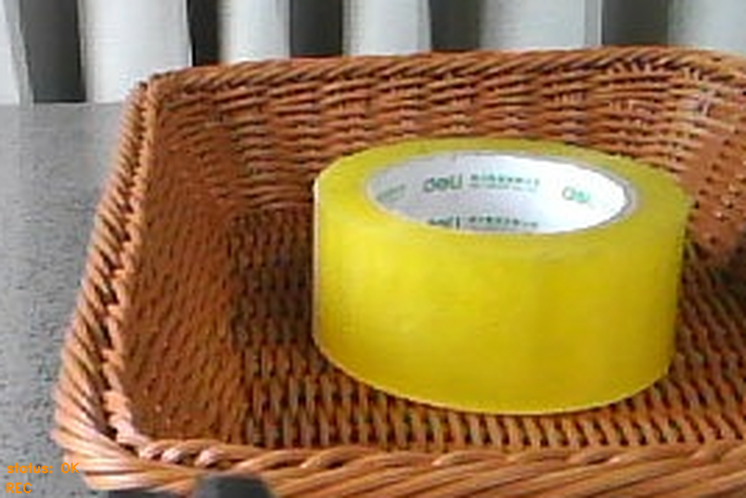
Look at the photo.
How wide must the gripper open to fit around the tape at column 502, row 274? Approx. 11 centimeters
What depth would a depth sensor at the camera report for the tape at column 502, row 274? Approx. 38 centimeters
